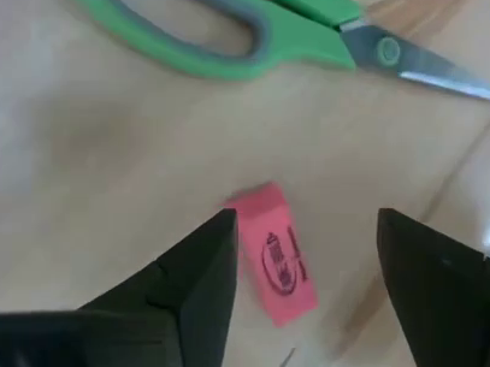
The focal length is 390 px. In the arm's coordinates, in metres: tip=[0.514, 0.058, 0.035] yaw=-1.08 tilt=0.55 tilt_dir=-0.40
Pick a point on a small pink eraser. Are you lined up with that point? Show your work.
Small pink eraser: at (278, 261)
Going straight down, the gripper lands at: (269, 209)
Gap right in the picture ~ 0.004 m
Gap up in the picture ~ -0.019 m
Picture right, in the arm's axes = (cos(yaw), sin(yaw)) = (cos(-1.08), sin(-1.08)) = (0.471, -0.882)
Picture up, in the arm's axes = (-sin(yaw), cos(yaw)) = (0.882, 0.471)
Move = gap right * picture right + gap up * picture up = 0.004 * (0.471, -0.882) + (-0.019) * (0.882, 0.471) = (-0.015, -0.012) m
Target = tip + move = (0.514, 0.058) + (-0.015, -0.012) = (0.499, 0.046) m
Distance to move = sqrt((-0.015)**2 + (-0.012)**2) = 0.019 m
Lined up (within 0.02 m)? 0.019 < 0.02, so yes
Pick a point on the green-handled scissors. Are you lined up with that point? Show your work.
Green-handled scissors: at (247, 4)
Going straight down, the gripper lands at: (269, 209)
Gap right in the picture ~ -0.008 m
Gap up in the picture ~ 0.069 m
Picture right, in the arm's axes = (cos(yaw), sin(yaw)) = (cos(-1.08), sin(-1.08)) = (0.471, -0.882)
Picture up, in the arm's axes = (-sin(yaw), cos(yaw)) = (0.882, 0.471)
Move = gap right * picture right + gap up * picture up = -0.008 * (0.471, -0.882) + 0.069 * (0.882, 0.471) = (0.057, 0.040) m
Target = tip + move = (0.514, 0.058) + (0.057, 0.040) = (0.571, 0.098) m
Distance to move = sqrt(0.057**2 + 0.040**2) = 0.070 m
Lined up (within 0.02 m)? 0.070 >= 0.02, so no
